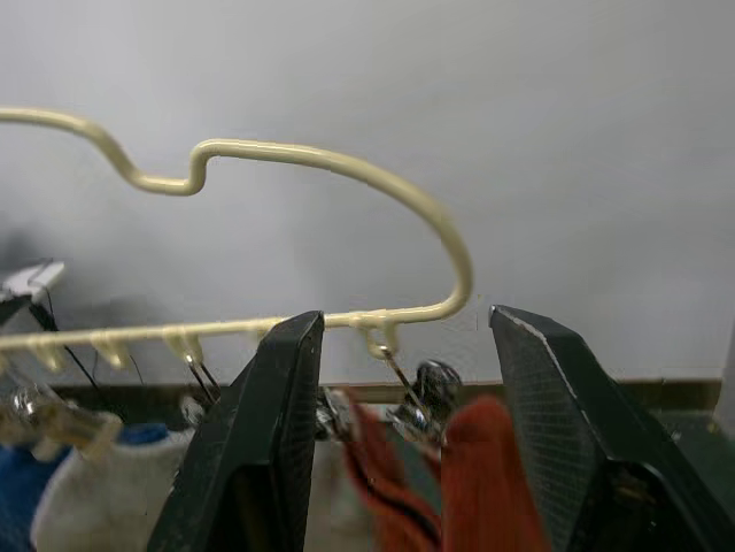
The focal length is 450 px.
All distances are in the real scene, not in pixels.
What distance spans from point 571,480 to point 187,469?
56mm

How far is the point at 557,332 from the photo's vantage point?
0.08m

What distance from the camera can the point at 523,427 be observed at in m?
0.09

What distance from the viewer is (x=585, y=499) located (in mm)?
64

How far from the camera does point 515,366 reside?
0.305 feet

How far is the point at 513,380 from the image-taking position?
3.70 inches

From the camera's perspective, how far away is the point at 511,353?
0.10m

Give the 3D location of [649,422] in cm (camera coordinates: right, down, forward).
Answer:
(4.0, 2.1, 6.4)

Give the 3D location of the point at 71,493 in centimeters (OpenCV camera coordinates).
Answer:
(-11.0, 8.2, 16.6)

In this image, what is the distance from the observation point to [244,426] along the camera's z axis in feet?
0.21

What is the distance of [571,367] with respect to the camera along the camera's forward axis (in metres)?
0.07

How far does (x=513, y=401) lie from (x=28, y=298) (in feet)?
3.65

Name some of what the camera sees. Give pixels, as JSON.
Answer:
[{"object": "end clips", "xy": [419, 385]}]

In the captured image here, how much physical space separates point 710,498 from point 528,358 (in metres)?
0.03
